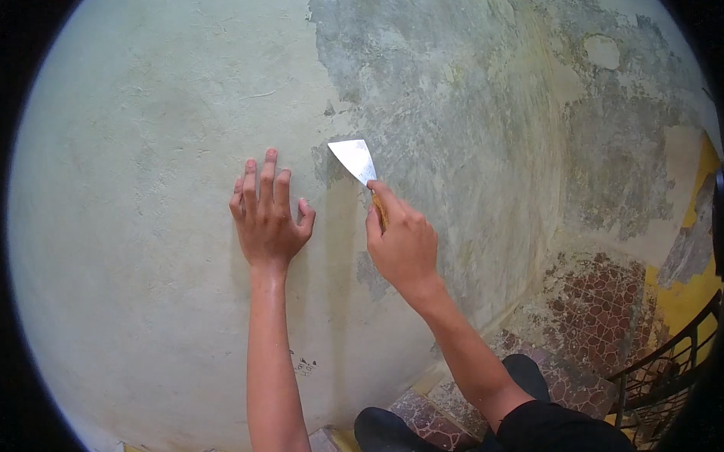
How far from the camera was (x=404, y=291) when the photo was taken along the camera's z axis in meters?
0.261

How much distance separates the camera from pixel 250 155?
0.922 ft

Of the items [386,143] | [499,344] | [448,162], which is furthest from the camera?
[499,344]

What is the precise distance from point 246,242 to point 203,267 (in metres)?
0.083

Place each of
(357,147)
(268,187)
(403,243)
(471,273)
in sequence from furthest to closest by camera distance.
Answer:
(471,273) > (357,147) > (268,187) > (403,243)

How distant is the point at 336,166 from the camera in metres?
0.356

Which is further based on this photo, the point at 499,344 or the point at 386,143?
the point at 499,344

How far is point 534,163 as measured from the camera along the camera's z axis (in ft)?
2.776

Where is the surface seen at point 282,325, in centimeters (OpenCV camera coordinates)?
(-10.1, 12.7, 26.9)

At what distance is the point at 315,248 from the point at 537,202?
1.189 m

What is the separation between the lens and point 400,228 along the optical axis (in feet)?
0.821

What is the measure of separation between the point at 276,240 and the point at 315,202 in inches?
3.57

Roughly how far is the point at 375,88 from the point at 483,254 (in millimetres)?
640

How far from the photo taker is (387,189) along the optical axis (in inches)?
11.08

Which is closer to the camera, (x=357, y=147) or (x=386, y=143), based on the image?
(x=357, y=147)

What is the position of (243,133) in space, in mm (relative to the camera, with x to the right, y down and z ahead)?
(-159, -122, 269)

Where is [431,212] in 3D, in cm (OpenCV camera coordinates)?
(15.4, -3.0, 51.1)

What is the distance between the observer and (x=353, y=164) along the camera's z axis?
329 mm

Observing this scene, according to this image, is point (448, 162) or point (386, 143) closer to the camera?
point (386, 143)

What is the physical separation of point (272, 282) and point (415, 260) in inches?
7.17

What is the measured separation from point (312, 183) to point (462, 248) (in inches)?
19.15

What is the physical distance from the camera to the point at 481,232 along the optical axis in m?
0.683

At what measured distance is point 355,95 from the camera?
33.4 cm
